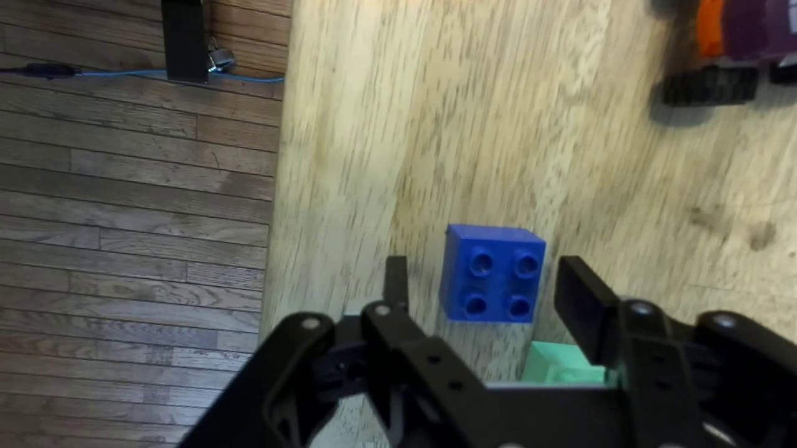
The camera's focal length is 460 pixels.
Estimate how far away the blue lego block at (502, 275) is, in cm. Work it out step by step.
Real size ≈ 3.5 cm
Endpoints: (443, 270), (540, 279)
Apparent size = sqrt((540 - 443)^2 + (279 - 270)^2) = 97 px
Distance = focal length * real size / apparent size = 460 * 3.5 / 97 = 16.6 cm
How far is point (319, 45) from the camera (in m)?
0.16
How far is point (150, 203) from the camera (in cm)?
106.9
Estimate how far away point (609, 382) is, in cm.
11.4
